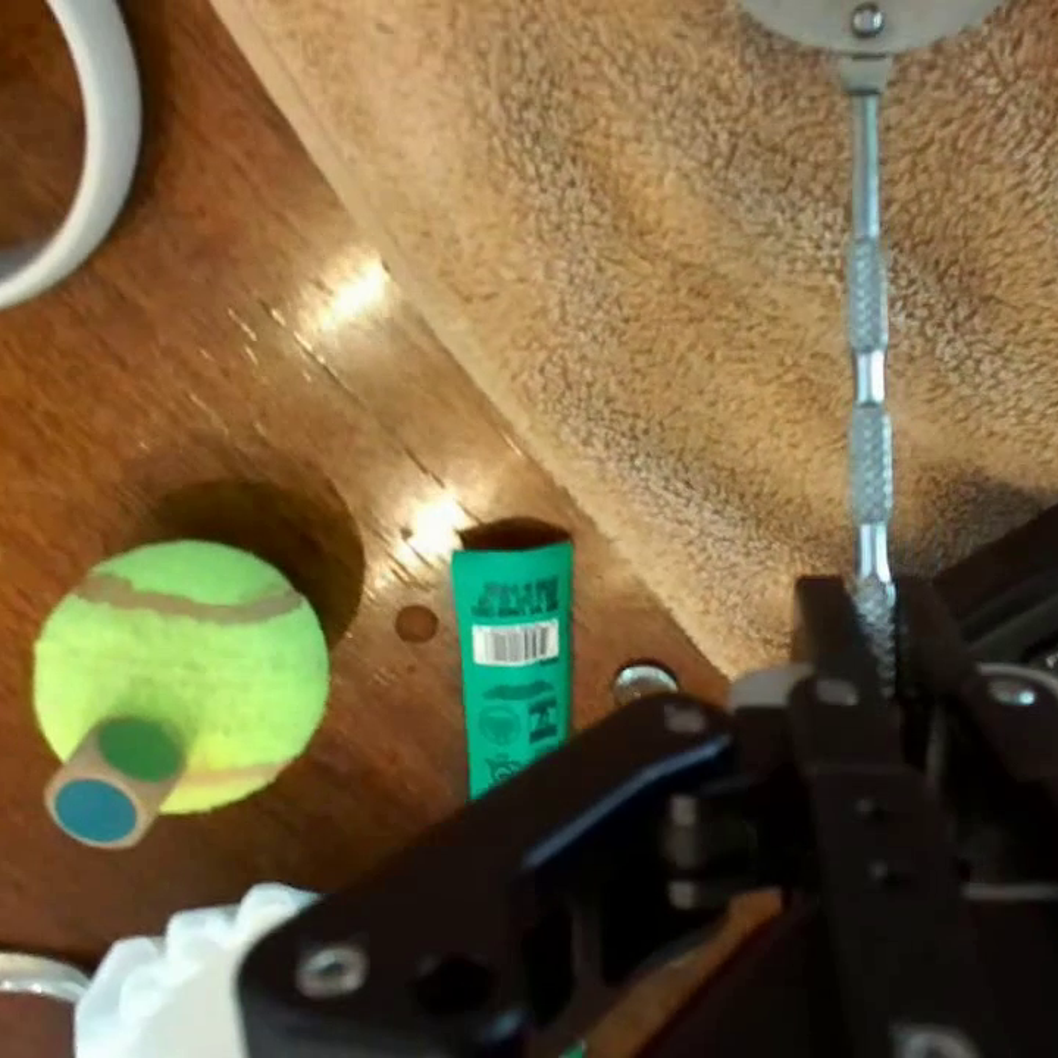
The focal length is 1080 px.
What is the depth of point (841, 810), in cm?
9.7
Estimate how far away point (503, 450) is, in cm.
27.4
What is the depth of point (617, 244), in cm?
24.7
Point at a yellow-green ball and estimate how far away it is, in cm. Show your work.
Location: (178, 641)
Edges: (57, 607), (311, 736)
Apparent span = √((311 - 57)² + (736 - 607)²) = 285 px
True span ≈ 6.2 cm
Depth = focal length · true span / apparent span = 1080 · 6.2 / 285 = 23.5 cm
